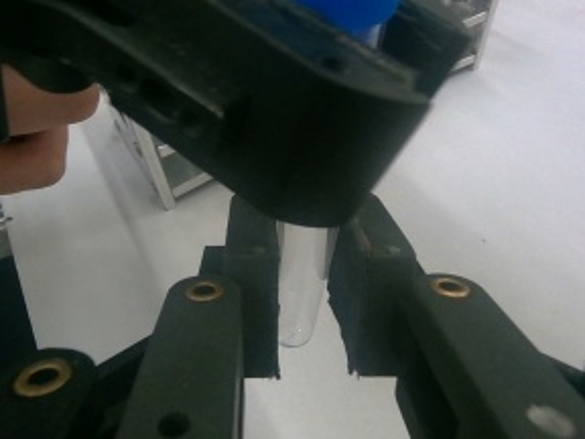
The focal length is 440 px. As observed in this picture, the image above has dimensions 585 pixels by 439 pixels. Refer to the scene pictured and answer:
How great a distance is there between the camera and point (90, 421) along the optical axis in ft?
0.18

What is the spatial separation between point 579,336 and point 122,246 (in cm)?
22.1

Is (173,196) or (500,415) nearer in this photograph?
(500,415)

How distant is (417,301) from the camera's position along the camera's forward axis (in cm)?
7.4

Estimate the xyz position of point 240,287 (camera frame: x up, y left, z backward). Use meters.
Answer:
(-0.012, 0.009, -0.078)

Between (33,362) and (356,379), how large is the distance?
0.482 ft

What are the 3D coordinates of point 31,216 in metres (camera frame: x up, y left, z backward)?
(0.002, 0.155, -0.254)

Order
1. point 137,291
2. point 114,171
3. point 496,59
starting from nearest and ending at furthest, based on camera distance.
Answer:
point 137,291
point 114,171
point 496,59

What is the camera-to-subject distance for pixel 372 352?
0.275 ft

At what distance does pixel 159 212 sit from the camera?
250mm

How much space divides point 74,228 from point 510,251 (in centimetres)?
23.3

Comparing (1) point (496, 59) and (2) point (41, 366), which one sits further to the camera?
(1) point (496, 59)

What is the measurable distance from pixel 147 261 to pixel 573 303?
204 millimetres

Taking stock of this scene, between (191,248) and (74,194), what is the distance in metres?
0.09

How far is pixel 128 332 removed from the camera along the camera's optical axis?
0.661 ft

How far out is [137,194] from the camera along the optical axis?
0.26m

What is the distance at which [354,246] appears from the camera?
0.08m

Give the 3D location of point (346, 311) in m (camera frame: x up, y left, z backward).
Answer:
(-0.018, -0.011, -0.088)

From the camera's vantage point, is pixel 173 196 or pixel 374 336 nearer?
pixel 374 336

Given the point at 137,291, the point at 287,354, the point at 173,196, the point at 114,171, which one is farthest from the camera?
the point at 114,171

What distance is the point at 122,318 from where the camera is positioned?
0.21m

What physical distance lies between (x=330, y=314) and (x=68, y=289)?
0.436 ft

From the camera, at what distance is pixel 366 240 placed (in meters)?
0.08
